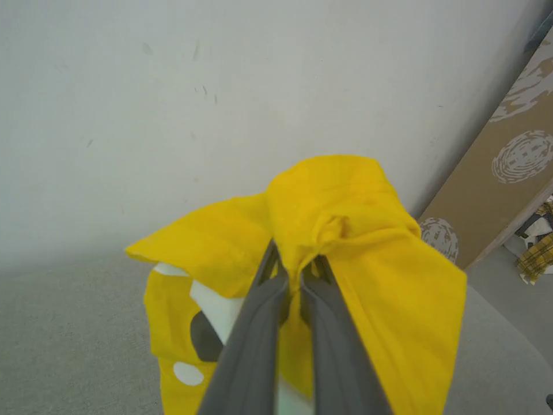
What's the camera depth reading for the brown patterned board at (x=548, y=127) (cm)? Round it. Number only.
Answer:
57
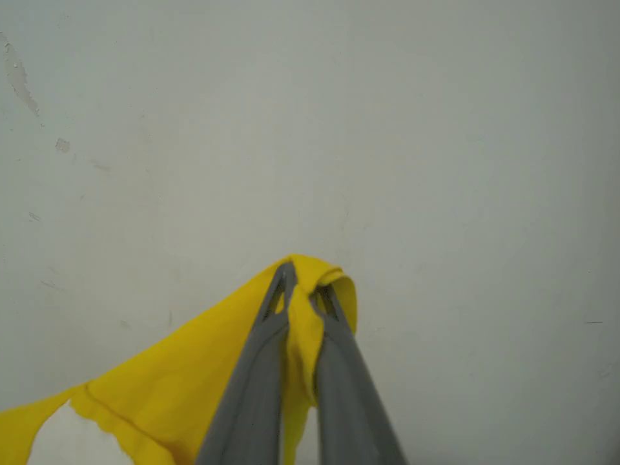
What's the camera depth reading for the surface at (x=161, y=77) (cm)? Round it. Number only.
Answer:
35
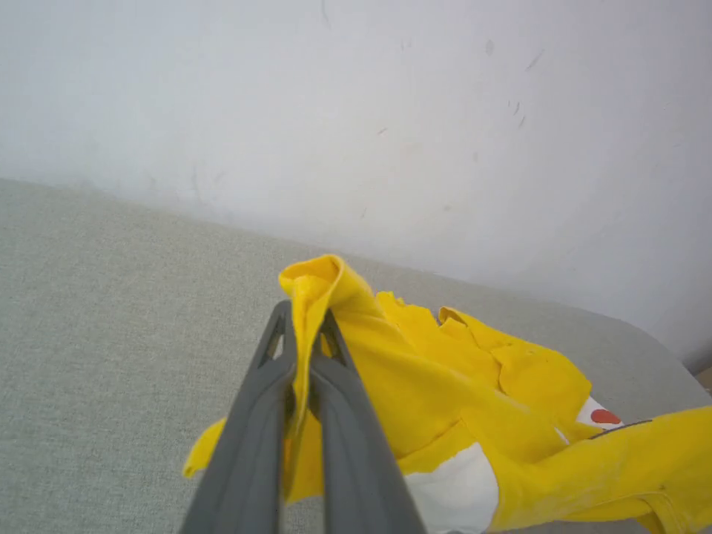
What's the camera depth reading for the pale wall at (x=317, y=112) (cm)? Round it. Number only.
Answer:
47
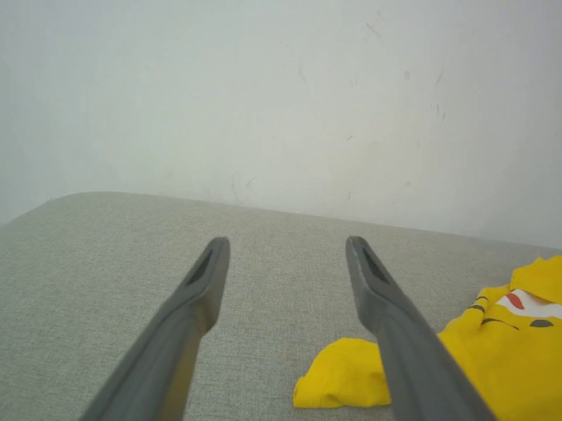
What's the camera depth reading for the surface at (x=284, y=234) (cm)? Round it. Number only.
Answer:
42
